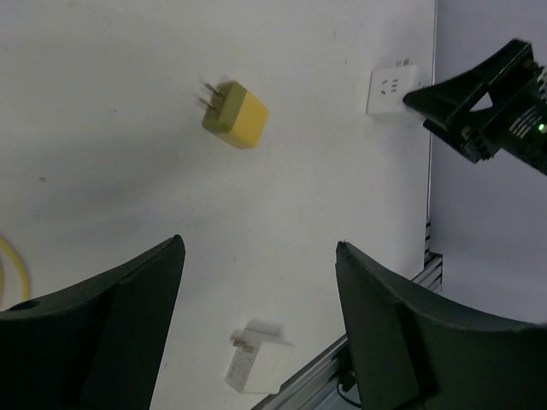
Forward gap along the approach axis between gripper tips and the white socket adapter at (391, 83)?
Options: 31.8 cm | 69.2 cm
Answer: 31.8 cm
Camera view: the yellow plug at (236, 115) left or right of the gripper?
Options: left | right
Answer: left
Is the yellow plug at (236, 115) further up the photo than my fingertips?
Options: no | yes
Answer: yes
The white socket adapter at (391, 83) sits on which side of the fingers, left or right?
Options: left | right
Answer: right
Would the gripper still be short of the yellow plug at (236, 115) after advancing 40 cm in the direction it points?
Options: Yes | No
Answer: No
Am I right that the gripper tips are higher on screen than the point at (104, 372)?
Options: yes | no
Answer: yes
